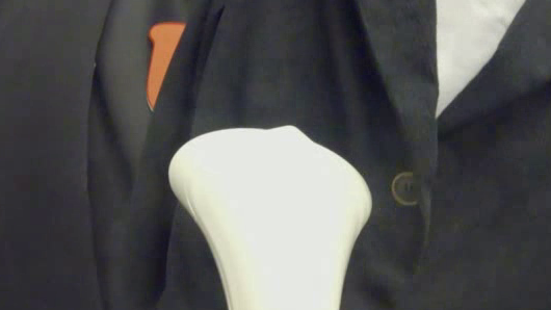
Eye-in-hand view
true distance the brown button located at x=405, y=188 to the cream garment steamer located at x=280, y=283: 0.105 metres
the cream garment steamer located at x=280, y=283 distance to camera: 0.113 metres
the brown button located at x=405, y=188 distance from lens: 0.181 metres
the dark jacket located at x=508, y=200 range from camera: 0.164 metres
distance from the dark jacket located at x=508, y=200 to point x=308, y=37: 0.171 metres
